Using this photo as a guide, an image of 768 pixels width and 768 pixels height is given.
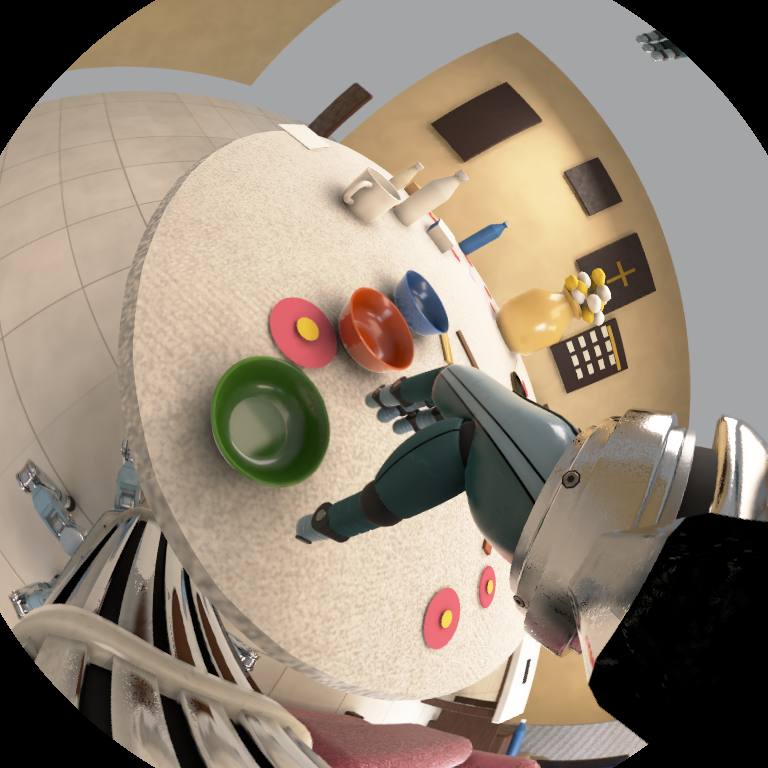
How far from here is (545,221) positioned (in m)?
1.829

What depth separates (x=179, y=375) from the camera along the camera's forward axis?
13.9cm

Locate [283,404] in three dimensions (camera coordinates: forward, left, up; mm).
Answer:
(186, 73, -15)

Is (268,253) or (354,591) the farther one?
(268,253)

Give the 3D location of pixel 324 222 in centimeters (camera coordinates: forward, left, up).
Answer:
(33.3, 8.5, 23.2)

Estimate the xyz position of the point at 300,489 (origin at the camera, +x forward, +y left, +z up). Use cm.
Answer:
(18.0, 6.1, -7.7)

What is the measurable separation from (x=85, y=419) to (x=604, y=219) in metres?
3.511

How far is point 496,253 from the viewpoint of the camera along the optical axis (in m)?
2.187

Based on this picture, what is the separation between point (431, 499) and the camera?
0.078 meters

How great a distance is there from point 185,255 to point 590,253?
2.824 m

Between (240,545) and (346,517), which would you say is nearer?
(346,517)

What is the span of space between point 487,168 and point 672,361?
2893 millimetres

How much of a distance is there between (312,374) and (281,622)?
20.0cm

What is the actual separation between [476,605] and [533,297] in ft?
3.430

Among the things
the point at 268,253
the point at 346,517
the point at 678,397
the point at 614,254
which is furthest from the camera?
the point at 678,397

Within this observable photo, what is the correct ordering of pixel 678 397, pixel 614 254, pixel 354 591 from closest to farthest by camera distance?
pixel 354 591
pixel 614 254
pixel 678 397

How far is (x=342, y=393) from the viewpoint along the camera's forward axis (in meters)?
0.249

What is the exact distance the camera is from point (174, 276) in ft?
0.492

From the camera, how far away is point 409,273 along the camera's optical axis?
382 mm

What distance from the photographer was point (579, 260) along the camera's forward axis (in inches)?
71.79

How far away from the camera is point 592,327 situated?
2125 millimetres

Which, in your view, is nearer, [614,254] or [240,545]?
[240,545]

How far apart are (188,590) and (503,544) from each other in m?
0.442
